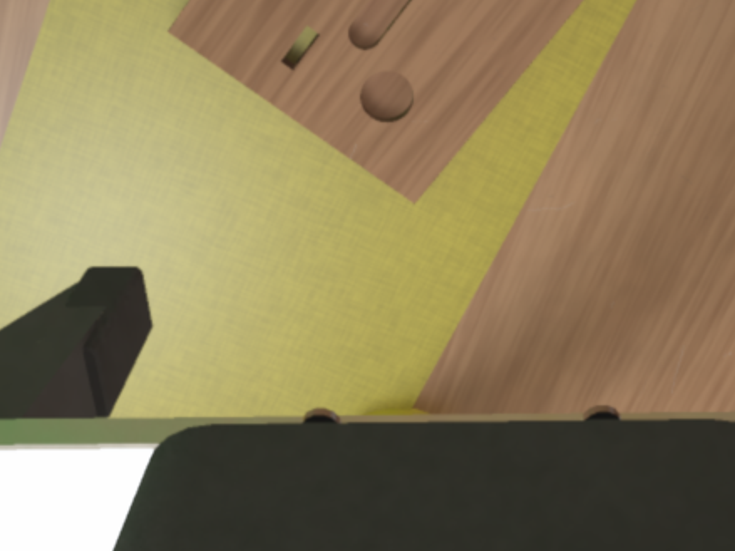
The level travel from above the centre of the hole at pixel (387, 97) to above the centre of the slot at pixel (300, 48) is 5 centimetres.
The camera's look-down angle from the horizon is 63 degrees.
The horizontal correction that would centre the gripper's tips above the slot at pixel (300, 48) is 5 centimetres.
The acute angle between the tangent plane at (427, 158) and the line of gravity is 90 degrees.
